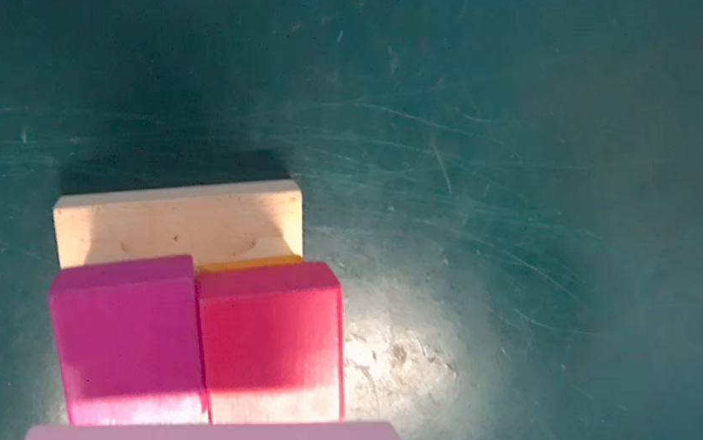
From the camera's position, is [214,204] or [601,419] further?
[601,419]

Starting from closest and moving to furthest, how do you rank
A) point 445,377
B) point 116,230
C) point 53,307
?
point 53,307
point 116,230
point 445,377

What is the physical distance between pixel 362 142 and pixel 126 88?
7.7 centimetres

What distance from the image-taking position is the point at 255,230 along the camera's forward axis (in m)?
0.171

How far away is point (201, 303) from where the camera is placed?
0.113m

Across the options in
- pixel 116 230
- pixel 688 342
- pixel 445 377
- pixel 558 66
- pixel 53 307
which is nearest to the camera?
pixel 53 307

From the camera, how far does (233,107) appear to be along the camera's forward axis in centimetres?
17.3

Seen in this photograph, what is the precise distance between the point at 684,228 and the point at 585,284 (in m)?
0.037

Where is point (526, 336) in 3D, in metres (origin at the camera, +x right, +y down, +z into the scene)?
(0.058, 0.039, 0.227)

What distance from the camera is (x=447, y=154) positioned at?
7.83 inches

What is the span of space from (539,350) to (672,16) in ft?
0.360

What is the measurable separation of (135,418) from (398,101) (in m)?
0.120

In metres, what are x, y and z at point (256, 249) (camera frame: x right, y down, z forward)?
(-0.030, 0.009, 0.171)

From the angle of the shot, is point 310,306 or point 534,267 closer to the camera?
point 310,306

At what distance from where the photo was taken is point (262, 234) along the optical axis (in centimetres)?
17.2

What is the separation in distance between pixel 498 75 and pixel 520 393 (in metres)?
0.110

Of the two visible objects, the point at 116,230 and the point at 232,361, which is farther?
the point at 116,230

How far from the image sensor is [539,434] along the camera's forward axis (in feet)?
0.791

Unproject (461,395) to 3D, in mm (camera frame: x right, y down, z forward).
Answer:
(37, 60, 227)

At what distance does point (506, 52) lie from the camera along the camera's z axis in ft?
0.640

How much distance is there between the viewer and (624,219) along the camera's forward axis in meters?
0.224

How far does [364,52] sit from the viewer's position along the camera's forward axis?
18.1cm

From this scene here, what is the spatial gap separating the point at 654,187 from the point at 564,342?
57mm
